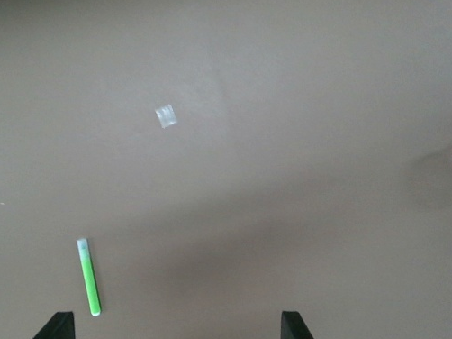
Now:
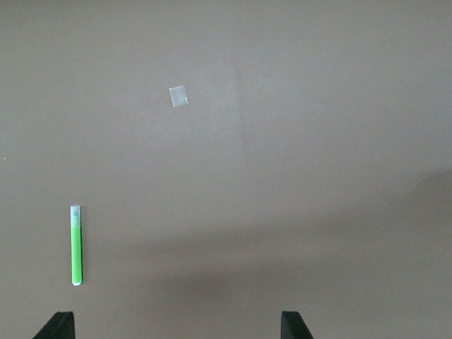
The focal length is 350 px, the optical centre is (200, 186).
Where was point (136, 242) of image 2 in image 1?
[147, 265]
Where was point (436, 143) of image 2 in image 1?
[424, 123]
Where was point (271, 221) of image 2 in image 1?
[276, 223]
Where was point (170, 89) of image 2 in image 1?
[157, 110]
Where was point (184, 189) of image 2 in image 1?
[186, 206]
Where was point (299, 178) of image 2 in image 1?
[297, 178]
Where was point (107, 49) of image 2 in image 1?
[87, 79]
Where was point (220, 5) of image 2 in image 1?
[193, 19]
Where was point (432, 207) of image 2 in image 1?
[429, 186]
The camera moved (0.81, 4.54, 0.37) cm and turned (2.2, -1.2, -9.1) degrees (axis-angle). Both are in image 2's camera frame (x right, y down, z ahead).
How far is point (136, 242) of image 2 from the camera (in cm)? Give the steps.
Same point in image 1: (147, 265)
Lens distortion: small
Corrected for the turn = (147, 265) rotated by (-2.2, 1.2, 9.1) degrees = (141, 270)
Parallax in y = 270 - 242 = 28 px
Pixels from centre = 270 - 186 = 84 px
Depth = (focal length · move down - pixels from centre · move ahead) / parallax = (350 · 4.54 - 84 · 0.37) / 28 = (1589 - 31.08) / 28 = 1557.92 / 28 = 55.6 cm
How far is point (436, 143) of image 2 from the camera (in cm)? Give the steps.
Same point in image 1: (424, 123)
Lens distortion: small
Corrected for the turn = (424, 123) rotated by (-2.2, 1.2, 9.1) degrees = (440, 173)
Parallax in y = 173 - 143 = 30 px
Pixels from centre = 173 - 186 = -13 px
Depth = (focal length · move down - pixels from centre · move ahead) / parallax = (350 · 4.54 - (-13) · 0.37) / 30 = (1589 - (-4.81)) / 30 = 1593.81 / 30 = 53.1 cm
